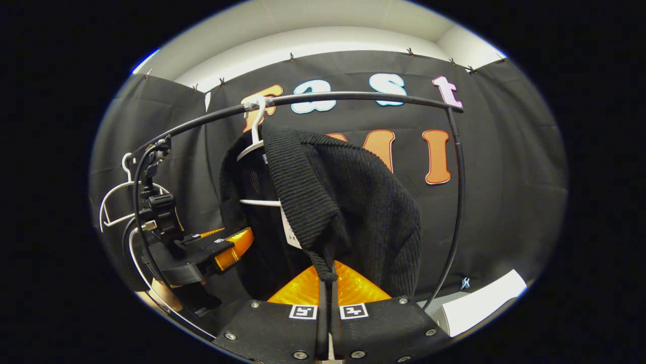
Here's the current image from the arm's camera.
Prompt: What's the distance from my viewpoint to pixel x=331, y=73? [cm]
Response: 74.5cm

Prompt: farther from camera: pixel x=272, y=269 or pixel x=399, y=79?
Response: pixel x=399, y=79

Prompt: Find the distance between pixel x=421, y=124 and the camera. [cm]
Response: 68.6cm

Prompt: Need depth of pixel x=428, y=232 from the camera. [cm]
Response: 74.2cm

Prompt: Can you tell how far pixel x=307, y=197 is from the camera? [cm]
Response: 14.3cm

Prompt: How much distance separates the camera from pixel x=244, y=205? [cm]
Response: 28.6cm

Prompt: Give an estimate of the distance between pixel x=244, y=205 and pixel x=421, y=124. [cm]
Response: 88.7cm

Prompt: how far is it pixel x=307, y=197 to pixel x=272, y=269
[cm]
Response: 26.8cm

